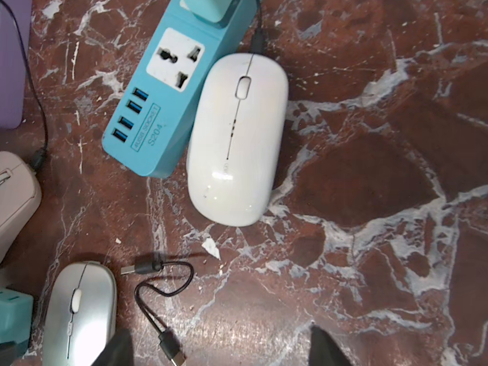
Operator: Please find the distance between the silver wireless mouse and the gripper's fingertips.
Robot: 18.8 cm.
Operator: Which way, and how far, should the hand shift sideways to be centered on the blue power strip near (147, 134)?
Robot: 5.2 cm to the left.
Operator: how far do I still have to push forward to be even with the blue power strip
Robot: 14.9 cm.
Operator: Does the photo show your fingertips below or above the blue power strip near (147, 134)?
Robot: Below.
